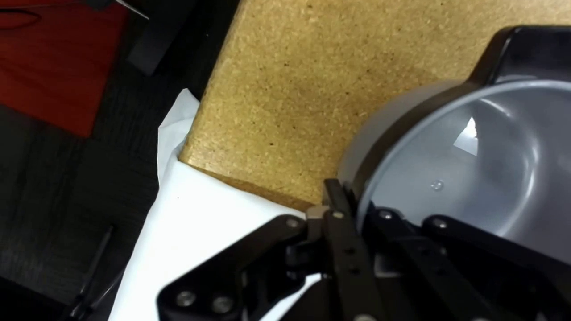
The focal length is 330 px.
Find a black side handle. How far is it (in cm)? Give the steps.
Location: (540, 53)
Opposite edges: (517, 26), (520, 79)
Size in pixels = sqrt((520 - 517)^2 + (79 - 26)^2) = 53 px
Real size ≈ 1.9 cm
Distance from the camera = focal length * real size / size in pixels = 330 * 1.9 / 53 = 11.8 cm
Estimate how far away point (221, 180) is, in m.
0.212
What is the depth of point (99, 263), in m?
1.033
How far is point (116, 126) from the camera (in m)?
0.933
